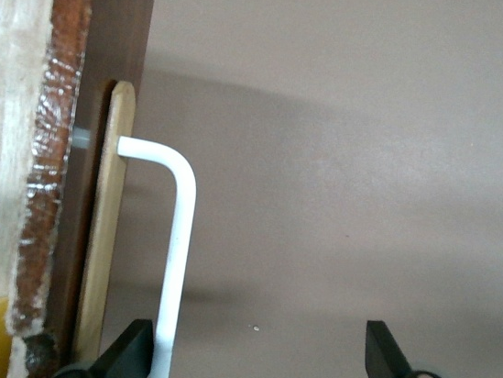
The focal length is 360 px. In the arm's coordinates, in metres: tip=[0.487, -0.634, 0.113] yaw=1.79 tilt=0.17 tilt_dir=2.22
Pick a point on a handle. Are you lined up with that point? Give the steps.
Handle: at (177, 247)
Spot straight below the gripper: (247, 279)
Error right in the image ≈ -0.032 m
Error up in the image ≈ 0.048 m
Image right, in the arm's axes = (cos(yaw), sin(yaw)) = (cos(1.79), sin(1.79)) = (-0.217, 0.976)
Image up, in the arm's axes = (-sin(yaw), cos(yaw)) = (-0.976, -0.217)
Move = error right × image right + error up × image up = -0.032 × (-0.217, 0.976) + 0.048 × (-0.976, -0.217) = (-0.040, -0.042) m
Goal = tip + move = (0.487, -0.634) + (-0.040, -0.042) = (0.447, -0.676) m
Distance to move = √((-0.040)² + (-0.042)²) = 0.058 m
Lined up (within 0.02 m)? 0.058 ≥ 0.02, so no
